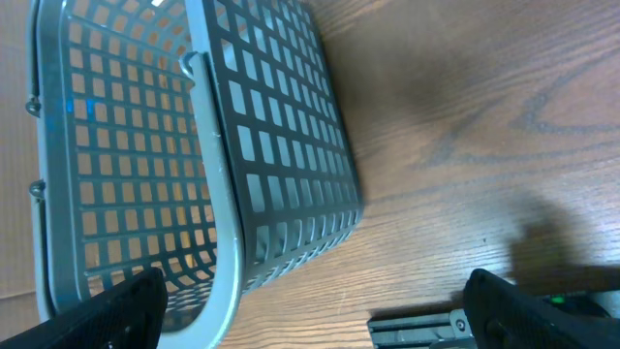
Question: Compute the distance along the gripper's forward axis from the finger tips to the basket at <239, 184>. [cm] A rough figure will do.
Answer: 8 centimeters

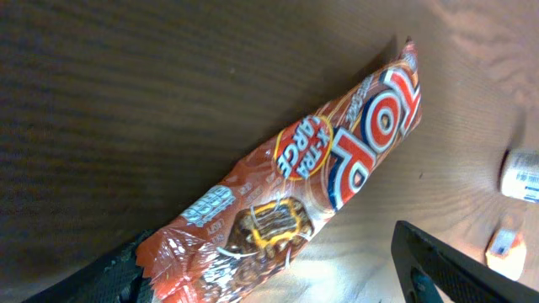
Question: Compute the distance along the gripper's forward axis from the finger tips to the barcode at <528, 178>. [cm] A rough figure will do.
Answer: 23 centimeters

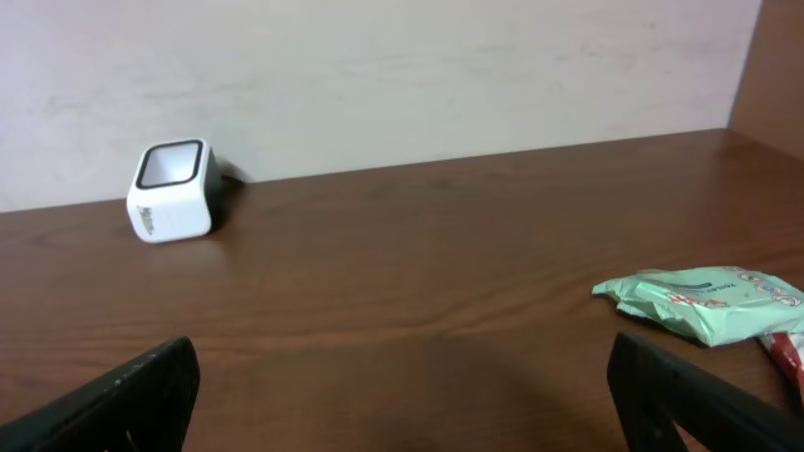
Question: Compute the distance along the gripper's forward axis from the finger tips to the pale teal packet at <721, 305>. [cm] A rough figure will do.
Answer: 16 centimeters

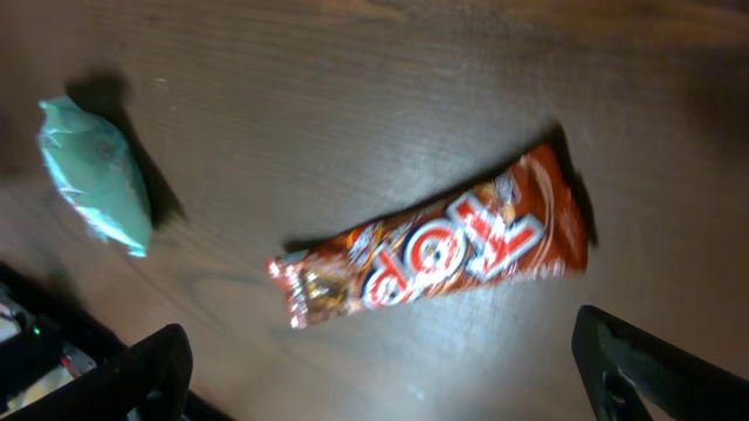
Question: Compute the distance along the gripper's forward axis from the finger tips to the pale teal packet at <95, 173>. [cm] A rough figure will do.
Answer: 17 centimeters

